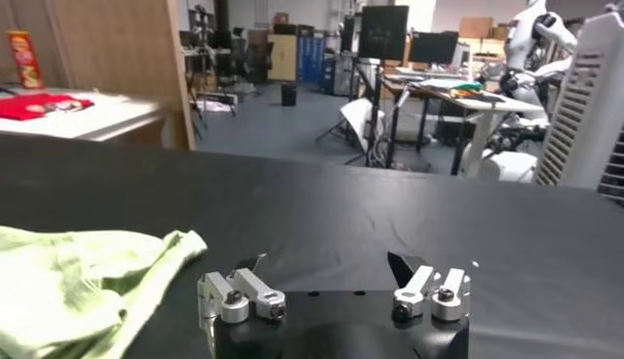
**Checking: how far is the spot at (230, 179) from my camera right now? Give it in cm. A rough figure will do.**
56

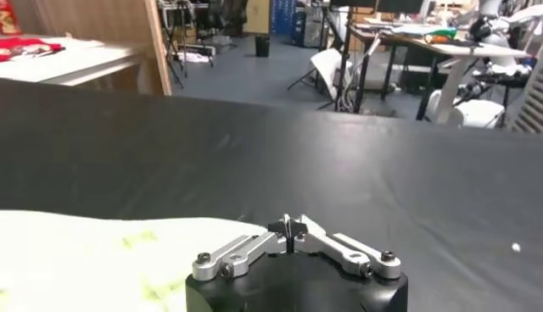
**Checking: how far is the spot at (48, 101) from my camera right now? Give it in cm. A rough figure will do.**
50

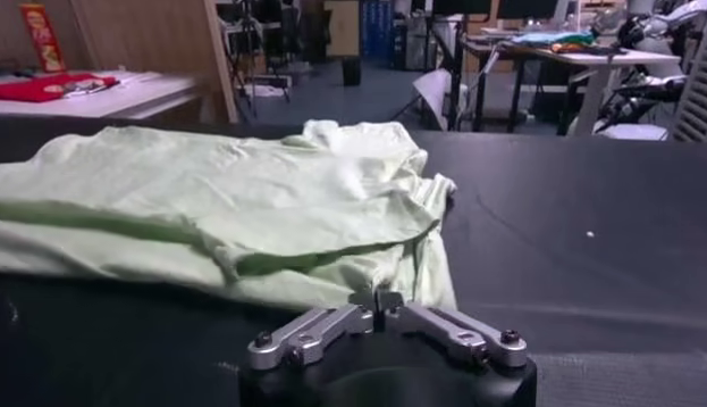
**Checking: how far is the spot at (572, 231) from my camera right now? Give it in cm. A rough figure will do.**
33

